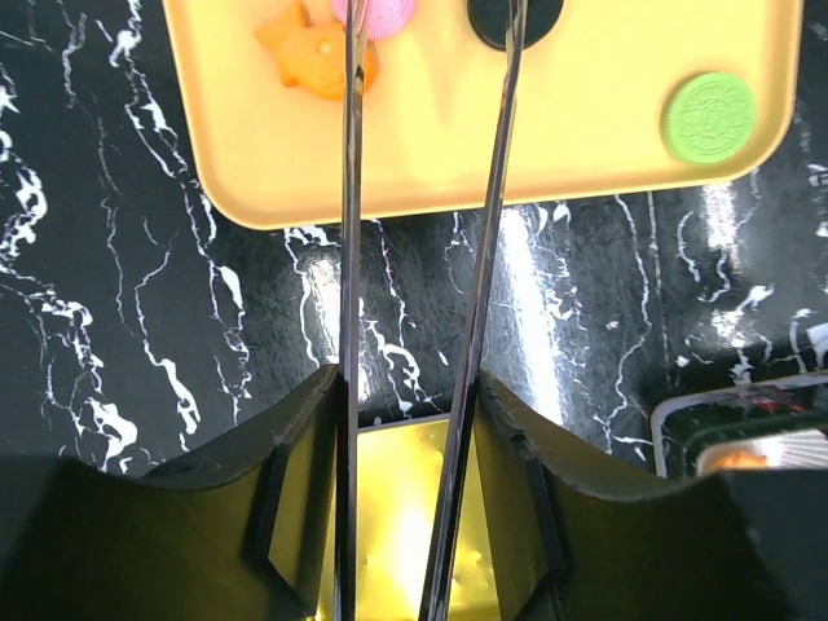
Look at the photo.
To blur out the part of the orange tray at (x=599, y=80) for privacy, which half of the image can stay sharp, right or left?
left
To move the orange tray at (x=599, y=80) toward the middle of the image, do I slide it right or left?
left
